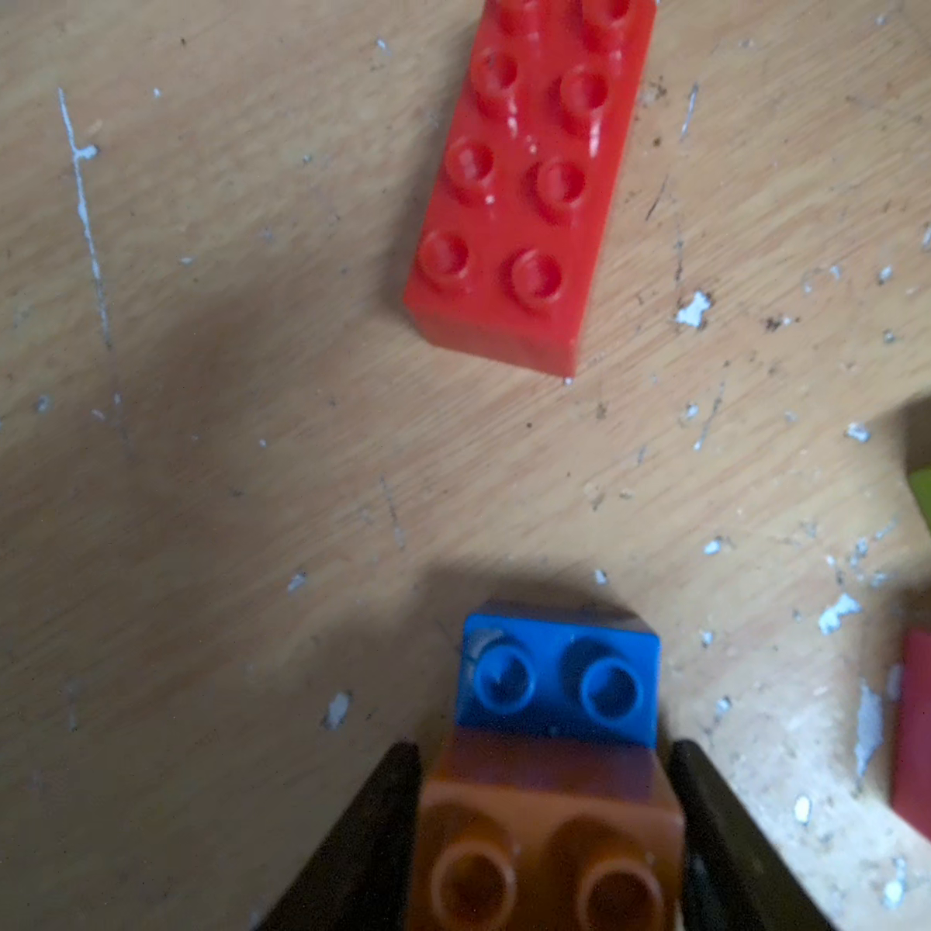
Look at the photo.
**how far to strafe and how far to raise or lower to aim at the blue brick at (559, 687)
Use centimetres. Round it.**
Right: 0 centimetres; up: 2 centimetres.

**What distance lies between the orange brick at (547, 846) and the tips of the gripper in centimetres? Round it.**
Around 3 centimetres.

